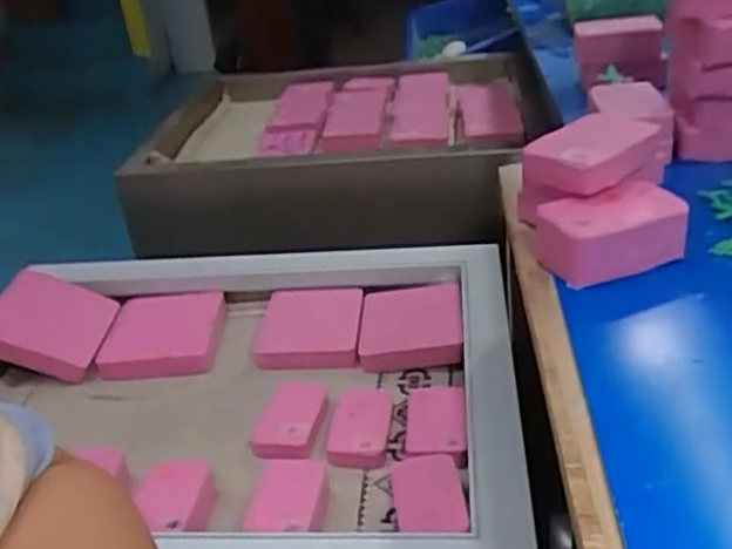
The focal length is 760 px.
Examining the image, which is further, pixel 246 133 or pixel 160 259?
pixel 246 133

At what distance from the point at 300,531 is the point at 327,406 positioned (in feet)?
0.523

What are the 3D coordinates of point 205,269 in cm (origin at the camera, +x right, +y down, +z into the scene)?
(-16.6, -0.5, 79.2)

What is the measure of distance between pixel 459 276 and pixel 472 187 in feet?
0.422

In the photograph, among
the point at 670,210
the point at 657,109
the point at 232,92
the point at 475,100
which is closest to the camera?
the point at 670,210

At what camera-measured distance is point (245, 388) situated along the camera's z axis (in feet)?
2.150

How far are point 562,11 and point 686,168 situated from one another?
0.436m

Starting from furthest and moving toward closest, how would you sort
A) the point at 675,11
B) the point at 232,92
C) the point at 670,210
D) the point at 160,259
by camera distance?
the point at 232,92, the point at 160,259, the point at 675,11, the point at 670,210

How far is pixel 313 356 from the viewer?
67.9 centimetres

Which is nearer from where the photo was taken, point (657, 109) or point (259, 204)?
point (657, 109)

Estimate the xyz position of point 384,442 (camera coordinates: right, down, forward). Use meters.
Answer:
(0.014, 0.128, 0.579)

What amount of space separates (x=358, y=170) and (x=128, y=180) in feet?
0.828

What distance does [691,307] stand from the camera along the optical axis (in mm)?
372

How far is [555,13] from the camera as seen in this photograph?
2.964ft

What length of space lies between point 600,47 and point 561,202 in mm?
330

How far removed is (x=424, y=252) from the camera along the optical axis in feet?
2.514

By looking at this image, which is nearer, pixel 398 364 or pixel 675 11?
pixel 675 11

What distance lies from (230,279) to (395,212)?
196 millimetres

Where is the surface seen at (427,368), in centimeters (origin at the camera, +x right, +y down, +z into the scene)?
(5.4, 8.2, 66.4)

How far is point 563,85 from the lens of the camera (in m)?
0.722

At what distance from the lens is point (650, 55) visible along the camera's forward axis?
2.145 ft

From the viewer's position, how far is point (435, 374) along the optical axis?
0.663 m

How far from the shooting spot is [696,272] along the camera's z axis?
39.8cm
